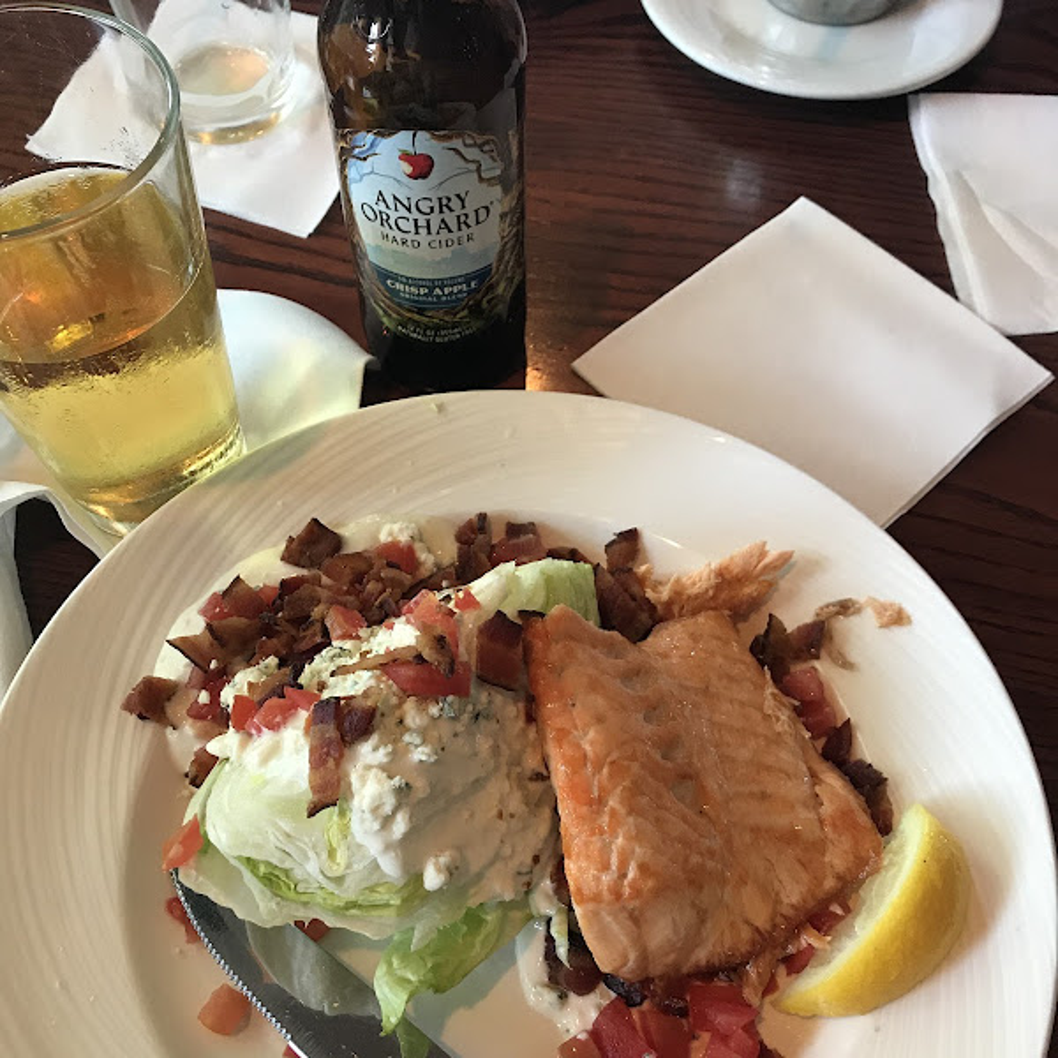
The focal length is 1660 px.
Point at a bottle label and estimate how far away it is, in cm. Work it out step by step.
Position in the image: (425, 226)
Endpoints: (411, 131), (443, 339)
Size in pixels = √((443 − 411)² + (339 − 131)²) = 210 px
True size ≈ 6.2 cm
Distance = focal length × true size ÷ size in pixels = 1660 × 6.2 ÷ 210 = 49.0 cm
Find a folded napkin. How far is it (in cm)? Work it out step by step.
Position in the image: (824, 362)
Endpoints: (626, 323), (1025, 401)
Size in pixels = √((1025 − 626)² + (401 − 323)²) = 407 px
True size ≈ 14.3 cm
Distance = focal length × true size ÷ size in pixels = 1660 × 14.3 ÷ 407 = 58.3 cm
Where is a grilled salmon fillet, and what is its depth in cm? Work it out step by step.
Position in the image: (688, 794)
Endpoints: (565, 607), (776, 942)
Size in pixels = √((776 − 565)² + (942 − 607)²) = 396 px
True size ≈ 10.6 cm
Distance = focal length × true size ÷ size in pixels = 1660 × 10.6 ÷ 396 = 44.4 cm
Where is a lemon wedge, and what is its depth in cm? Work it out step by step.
Position in the image: (891, 926)
Endpoints: (822, 1016), (954, 838)
Size in pixels = √((954 − 822)² + (1016 − 838)²) = 222 px
True size ≈ 5.6 cm
Distance = focal length × true size ÷ size in pixels = 1660 × 5.6 ÷ 222 = 41.9 cm
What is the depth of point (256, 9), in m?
0.64
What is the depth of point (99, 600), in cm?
48.2
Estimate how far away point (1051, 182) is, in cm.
64.3
